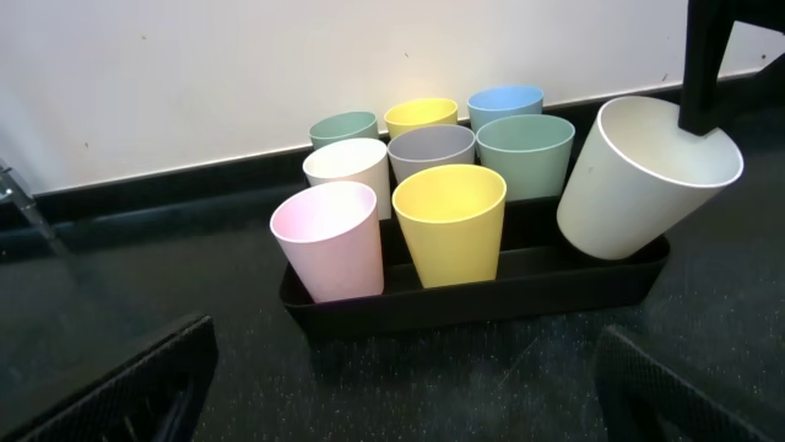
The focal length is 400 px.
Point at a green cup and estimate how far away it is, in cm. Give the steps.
Position in the image: (352, 120)
Opposite edges: (309, 135), (375, 122)
Apparent span = sqrt((375 - 309)^2 + (135 - 122)^2) = 67 px
Real span: about 8.3 cm
Depth = focal length * real span / apparent span = 400 * 8.3 / 67 = 49.6 cm
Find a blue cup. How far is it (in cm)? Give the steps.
Position in the image: (503, 96)
Opposite edges: (470, 113), (542, 93)
Apparent span = sqrt((542 - 470)^2 + (113 - 93)^2) = 75 px
Real span: about 7.6 cm
Depth = focal length * real span / apparent span = 400 * 7.6 / 75 = 40.5 cm
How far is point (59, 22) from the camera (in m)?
0.464
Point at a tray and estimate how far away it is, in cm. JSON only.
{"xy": [552, 281], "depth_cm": 25.5}
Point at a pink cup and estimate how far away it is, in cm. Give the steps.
Position in the image: (325, 220)
Opposite edges: (320, 184), (332, 300)
Apparent span = sqrt((332 - 320)^2 + (300 - 184)^2) = 117 px
Real span: about 8.9 cm
Depth = focal length * real span / apparent span = 400 * 8.9 / 117 = 30.4 cm
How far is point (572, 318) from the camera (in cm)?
27.3
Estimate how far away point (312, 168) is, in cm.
37.5
